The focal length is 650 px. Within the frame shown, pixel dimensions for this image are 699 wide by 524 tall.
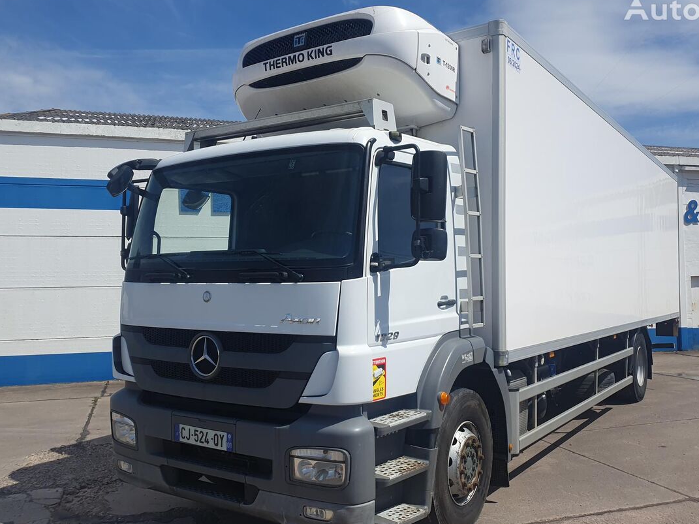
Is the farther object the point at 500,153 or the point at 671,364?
the point at 671,364

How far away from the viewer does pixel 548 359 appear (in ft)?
19.3

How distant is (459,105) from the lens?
476 cm

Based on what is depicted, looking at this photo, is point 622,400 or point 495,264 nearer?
point 495,264

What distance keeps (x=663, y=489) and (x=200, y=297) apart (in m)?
4.23

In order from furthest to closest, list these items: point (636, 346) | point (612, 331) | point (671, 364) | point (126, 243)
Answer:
point (671, 364)
point (636, 346)
point (612, 331)
point (126, 243)

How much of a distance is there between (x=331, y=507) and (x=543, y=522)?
2071mm

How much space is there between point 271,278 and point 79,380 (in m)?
8.49

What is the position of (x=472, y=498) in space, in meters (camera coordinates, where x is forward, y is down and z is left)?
(4.39, 1.63, -0.85)

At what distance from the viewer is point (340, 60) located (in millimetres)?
4576

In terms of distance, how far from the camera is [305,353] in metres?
3.52

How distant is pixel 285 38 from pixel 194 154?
1.18 metres

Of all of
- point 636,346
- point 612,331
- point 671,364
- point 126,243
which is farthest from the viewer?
point 671,364

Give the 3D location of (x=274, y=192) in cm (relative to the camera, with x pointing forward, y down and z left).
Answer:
(400, -42, 46)

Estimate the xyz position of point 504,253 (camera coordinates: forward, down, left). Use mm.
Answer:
(4588, -60, -1101)

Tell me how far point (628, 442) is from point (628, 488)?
1699mm

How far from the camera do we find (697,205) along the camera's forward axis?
15.5 metres

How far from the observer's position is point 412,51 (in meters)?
4.38

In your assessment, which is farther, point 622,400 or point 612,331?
point 622,400

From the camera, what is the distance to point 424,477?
381 centimetres

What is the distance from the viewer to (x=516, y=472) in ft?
19.3

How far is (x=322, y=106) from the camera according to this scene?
4890 millimetres

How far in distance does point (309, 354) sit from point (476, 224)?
5.79 feet
